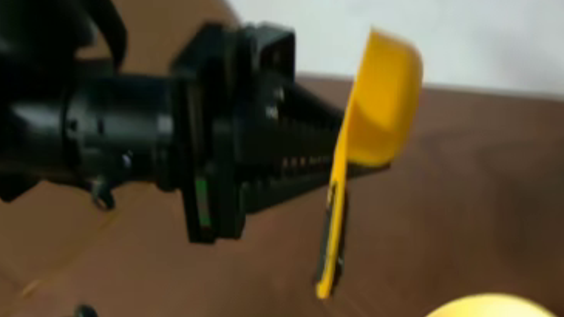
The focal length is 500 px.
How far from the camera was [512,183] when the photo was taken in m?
0.476

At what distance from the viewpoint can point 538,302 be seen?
0.374 meters

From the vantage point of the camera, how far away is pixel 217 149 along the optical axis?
23.2 centimetres

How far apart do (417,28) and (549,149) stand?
0.235m

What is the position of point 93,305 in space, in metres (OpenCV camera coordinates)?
(-0.271, 0.214, 0.762)

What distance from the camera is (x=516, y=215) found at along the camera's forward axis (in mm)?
446

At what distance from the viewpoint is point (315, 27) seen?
2.679ft

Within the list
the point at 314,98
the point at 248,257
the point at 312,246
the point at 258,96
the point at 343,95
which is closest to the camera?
the point at 258,96

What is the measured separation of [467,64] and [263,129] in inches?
17.93

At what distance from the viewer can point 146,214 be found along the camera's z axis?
0.895 m

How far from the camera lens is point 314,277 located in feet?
1.771

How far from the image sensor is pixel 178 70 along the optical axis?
8.63 inches

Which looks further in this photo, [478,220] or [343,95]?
[343,95]

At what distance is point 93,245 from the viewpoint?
919mm

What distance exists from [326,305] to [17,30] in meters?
0.371

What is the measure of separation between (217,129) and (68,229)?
78.5 centimetres

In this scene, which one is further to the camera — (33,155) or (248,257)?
(248,257)

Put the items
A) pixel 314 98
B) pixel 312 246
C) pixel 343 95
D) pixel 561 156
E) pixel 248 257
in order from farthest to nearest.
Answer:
pixel 343 95, pixel 248 257, pixel 312 246, pixel 561 156, pixel 314 98

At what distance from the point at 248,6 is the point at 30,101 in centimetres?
73.7

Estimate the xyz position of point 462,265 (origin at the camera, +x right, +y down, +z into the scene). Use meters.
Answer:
(0.165, 0.097, 0.442)

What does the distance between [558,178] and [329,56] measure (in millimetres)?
478

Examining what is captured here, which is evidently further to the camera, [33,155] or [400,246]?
[400,246]

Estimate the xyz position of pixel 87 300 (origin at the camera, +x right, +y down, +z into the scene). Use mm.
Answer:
(-286, 211, 779)
